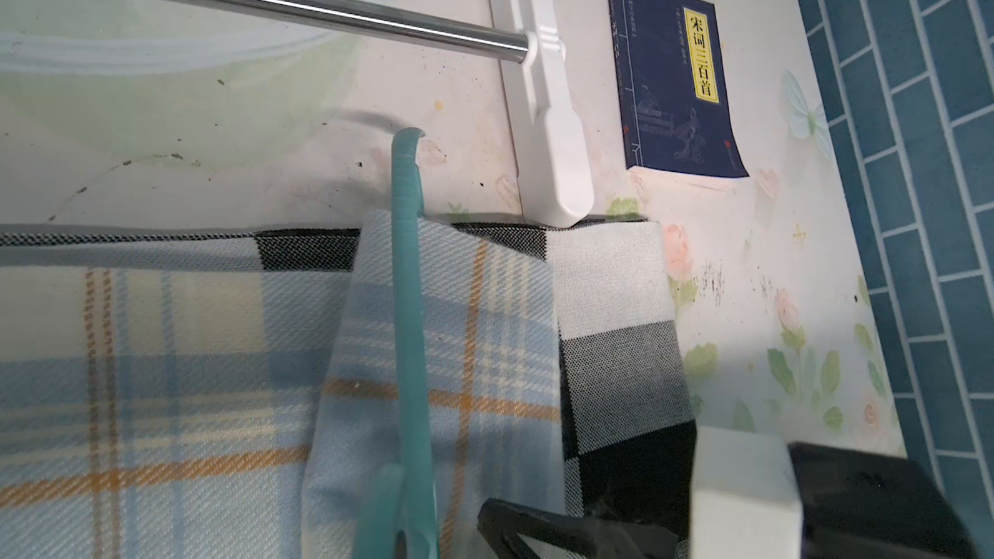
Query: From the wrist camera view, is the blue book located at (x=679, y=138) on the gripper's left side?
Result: nope
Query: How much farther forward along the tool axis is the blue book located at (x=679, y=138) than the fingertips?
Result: about 13.5 inches
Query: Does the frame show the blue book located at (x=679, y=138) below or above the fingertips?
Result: above
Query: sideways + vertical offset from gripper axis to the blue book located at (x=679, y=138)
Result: right: 6.5 inches, up: 1.5 inches
